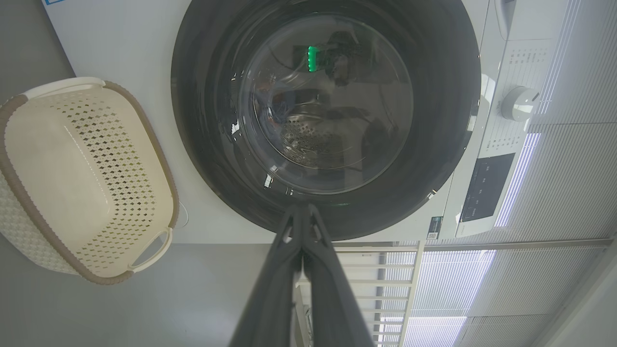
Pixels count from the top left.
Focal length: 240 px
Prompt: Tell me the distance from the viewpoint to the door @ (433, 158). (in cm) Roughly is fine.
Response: The door @ (433, 158) sits about 37 cm away.

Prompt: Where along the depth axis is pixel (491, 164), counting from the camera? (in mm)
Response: About 416 mm.

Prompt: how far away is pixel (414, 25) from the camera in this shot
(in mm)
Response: That's 305 mm.

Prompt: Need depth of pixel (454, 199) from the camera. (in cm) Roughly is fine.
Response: Maybe 45 cm.

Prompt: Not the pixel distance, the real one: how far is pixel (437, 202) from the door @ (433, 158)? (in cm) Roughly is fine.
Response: About 13 cm, straight-line.

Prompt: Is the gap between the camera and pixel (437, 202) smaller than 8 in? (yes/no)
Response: No.

